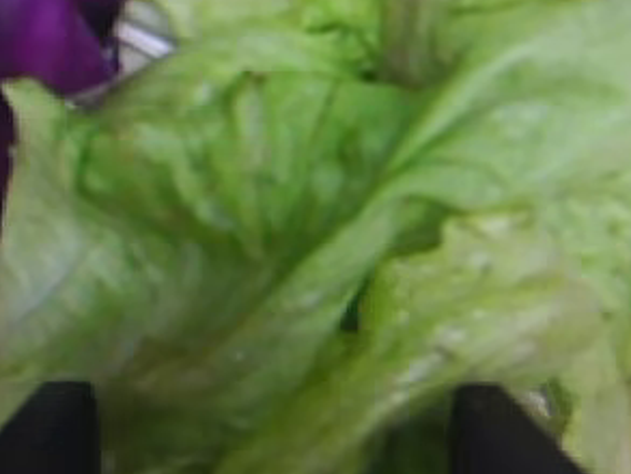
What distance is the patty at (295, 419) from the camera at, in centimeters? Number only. Can't see any patty.
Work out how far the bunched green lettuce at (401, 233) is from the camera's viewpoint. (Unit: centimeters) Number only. 11.1
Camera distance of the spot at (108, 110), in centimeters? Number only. 11.6
